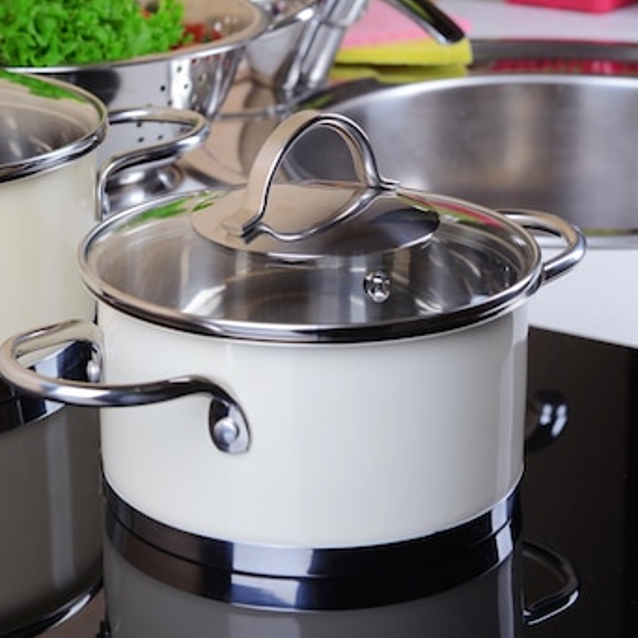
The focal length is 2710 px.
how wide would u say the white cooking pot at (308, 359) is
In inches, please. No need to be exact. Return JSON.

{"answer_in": 7}

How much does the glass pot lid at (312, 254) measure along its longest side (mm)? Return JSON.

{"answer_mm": 199}

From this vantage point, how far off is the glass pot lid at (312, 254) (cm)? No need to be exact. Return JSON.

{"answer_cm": 115}

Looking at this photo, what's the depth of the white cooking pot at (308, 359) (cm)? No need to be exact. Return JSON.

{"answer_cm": 111}

